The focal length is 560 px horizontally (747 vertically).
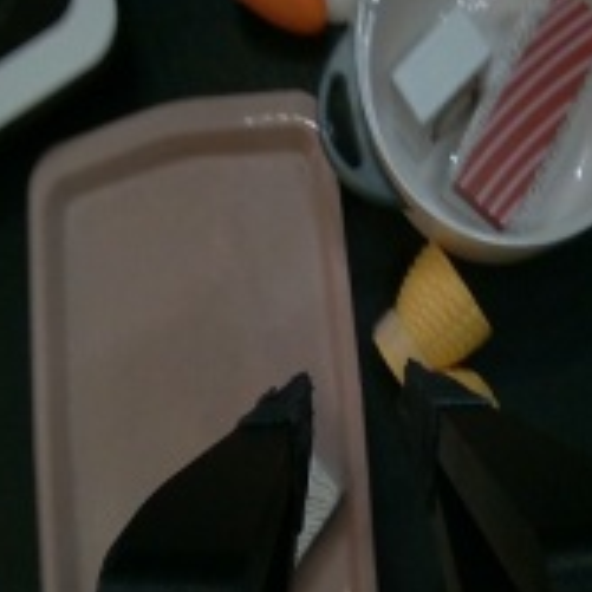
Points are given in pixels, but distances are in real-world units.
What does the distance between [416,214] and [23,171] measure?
0.21m

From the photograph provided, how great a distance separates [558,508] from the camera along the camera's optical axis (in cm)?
7.6

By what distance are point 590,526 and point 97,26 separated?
0.27 m

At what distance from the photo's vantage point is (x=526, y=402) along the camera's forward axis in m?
0.24

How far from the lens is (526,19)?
24.2 centimetres

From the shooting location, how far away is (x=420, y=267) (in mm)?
231

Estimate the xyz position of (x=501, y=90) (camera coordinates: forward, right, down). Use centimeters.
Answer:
(23.6, 8.8, -6.6)

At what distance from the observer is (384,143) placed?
22.3 cm

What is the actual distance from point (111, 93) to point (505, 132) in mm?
199

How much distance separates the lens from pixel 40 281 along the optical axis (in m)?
0.28

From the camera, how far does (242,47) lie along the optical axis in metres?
0.29

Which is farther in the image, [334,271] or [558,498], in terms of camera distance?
[334,271]

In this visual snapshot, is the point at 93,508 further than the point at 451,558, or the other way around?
the point at 93,508

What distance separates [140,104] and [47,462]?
14.1cm

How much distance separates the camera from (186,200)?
283 mm

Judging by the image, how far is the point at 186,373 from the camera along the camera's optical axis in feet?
0.88

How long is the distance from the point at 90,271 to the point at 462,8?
0.20 metres

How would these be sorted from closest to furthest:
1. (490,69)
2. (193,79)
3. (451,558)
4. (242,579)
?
1. (242,579)
2. (451,558)
3. (490,69)
4. (193,79)

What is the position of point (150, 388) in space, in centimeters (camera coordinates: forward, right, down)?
(27.0, -6.9, 3.3)

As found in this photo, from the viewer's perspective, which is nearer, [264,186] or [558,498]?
[558,498]

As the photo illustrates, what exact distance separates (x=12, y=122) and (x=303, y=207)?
139 mm

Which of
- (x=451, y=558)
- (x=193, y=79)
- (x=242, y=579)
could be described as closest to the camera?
(x=242, y=579)

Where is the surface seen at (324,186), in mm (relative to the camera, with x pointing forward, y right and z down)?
(268, 14, -39)
